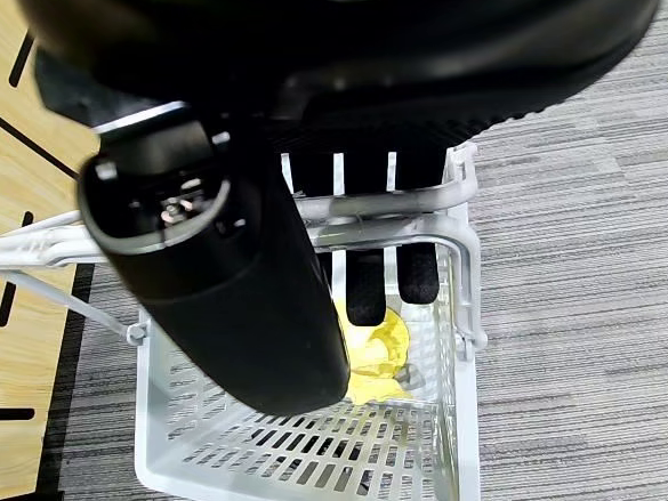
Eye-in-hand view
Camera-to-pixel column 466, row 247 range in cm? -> 12.6 centimetres
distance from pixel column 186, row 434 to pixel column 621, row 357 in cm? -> 65.7 centimetres
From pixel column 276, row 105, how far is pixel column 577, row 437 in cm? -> 68.1 centimetres
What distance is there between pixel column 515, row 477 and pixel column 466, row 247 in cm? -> 56.4 centimetres
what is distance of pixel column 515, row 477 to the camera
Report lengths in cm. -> 50.9 centimetres
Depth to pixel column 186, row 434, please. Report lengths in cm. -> 32.0 centimetres
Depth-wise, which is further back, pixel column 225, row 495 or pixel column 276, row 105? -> pixel column 225, row 495
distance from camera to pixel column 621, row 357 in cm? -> 55.7 centimetres
